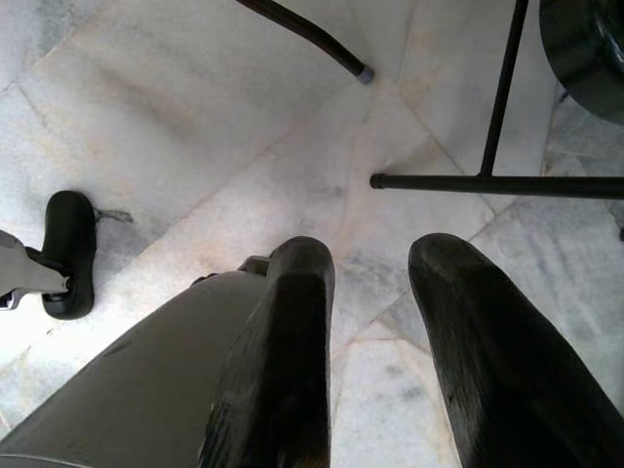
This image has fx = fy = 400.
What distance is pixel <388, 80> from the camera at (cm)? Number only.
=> 60.0
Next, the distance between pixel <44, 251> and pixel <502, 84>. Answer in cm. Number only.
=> 67.0
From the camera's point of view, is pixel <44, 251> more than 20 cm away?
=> Yes.
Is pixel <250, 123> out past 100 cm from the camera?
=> No.
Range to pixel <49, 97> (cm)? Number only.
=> 57.1
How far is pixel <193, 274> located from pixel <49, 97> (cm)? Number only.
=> 33.2
